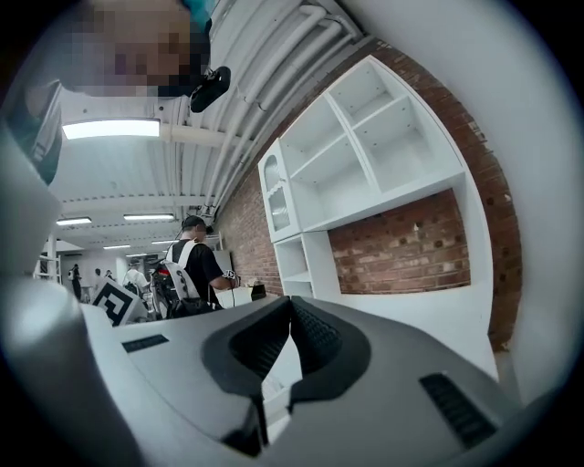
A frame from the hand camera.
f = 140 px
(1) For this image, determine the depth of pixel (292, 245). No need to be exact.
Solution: The range from the camera to pixel (292, 245) is 97 cm.
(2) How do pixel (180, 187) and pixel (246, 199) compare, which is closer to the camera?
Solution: Between pixel (180, 187) and pixel (246, 199), the one closer to the camera is pixel (246, 199).
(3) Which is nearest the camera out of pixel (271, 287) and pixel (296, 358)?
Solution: Of pixel (296, 358) and pixel (271, 287), the one nearer the lens is pixel (296, 358).
